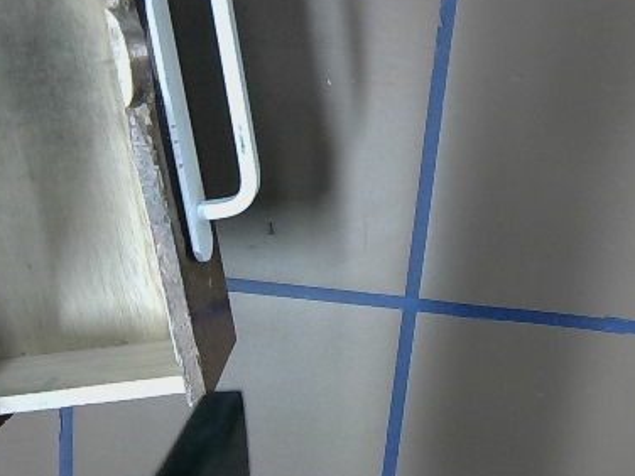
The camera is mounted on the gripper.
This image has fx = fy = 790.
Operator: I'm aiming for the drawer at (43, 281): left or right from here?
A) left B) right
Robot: A
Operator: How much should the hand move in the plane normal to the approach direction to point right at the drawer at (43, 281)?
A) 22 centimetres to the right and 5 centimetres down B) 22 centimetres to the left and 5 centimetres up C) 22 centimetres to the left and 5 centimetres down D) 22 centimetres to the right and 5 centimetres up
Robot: C
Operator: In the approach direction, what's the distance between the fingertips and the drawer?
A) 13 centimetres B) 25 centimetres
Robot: B
